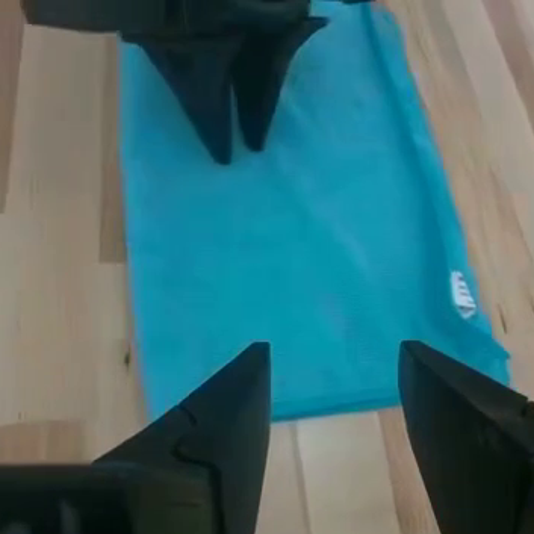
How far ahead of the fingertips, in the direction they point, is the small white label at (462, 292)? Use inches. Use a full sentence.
The small white label at (462, 292) lies ahead of the gripper tips, along the gripper axis, by 6.8 in.

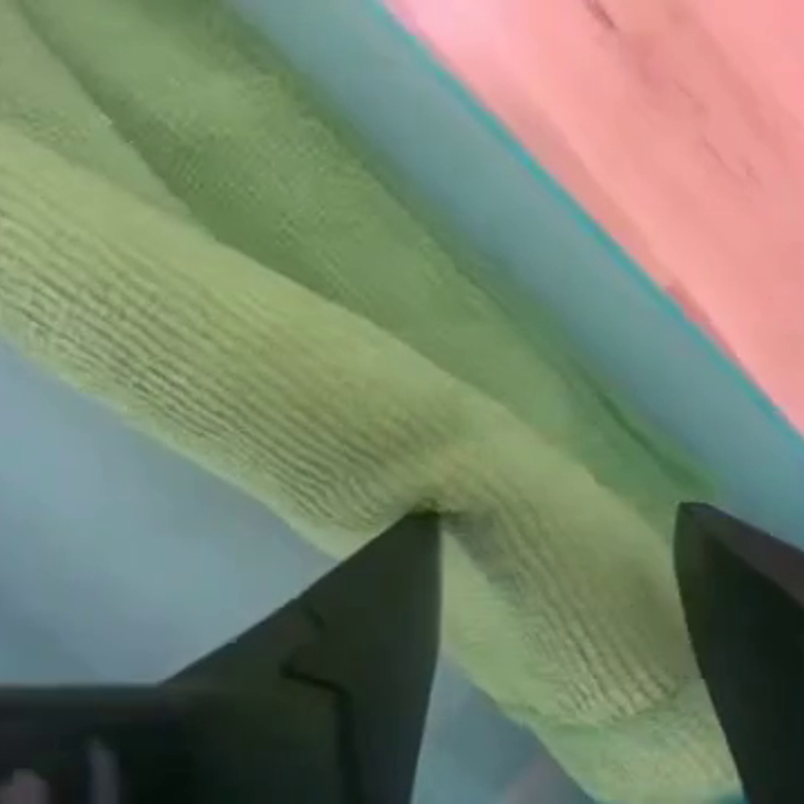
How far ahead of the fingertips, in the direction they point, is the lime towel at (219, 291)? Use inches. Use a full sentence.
The lime towel at (219, 291) lies ahead of the gripper tips, along the gripper axis, by 0.4 in.

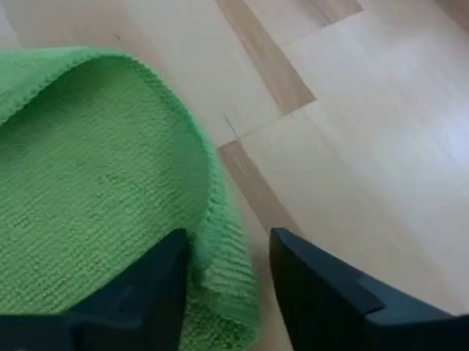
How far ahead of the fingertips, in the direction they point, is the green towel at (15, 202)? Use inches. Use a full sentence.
The green towel at (15, 202) lies ahead of the gripper tips, along the gripper axis, by 0.3 in.

